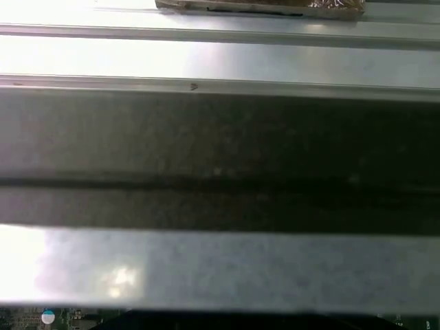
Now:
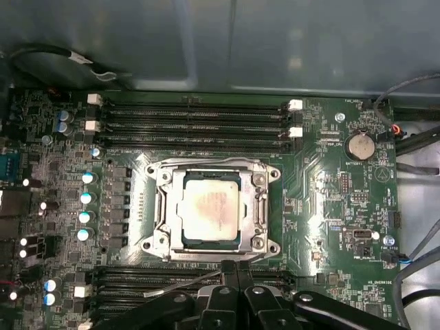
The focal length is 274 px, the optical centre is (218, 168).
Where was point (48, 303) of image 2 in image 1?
out of view
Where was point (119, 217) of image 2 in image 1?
out of view
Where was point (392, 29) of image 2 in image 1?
out of view
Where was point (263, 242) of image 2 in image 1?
out of view
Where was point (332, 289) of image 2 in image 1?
out of view
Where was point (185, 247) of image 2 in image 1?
out of view
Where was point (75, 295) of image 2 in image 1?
out of view
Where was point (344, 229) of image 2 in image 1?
out of view
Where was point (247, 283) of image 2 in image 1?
on the gripper
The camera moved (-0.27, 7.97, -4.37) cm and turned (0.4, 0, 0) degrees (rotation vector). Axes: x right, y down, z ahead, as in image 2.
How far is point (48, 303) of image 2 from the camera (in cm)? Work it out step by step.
Match in image 1: out of view, so can't triangulate
Depth ≈ 18.8 cm
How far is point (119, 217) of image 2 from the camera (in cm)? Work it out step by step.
Match in image 1: out of view, so can't triangulate
Depth ≈ 19.7 cm
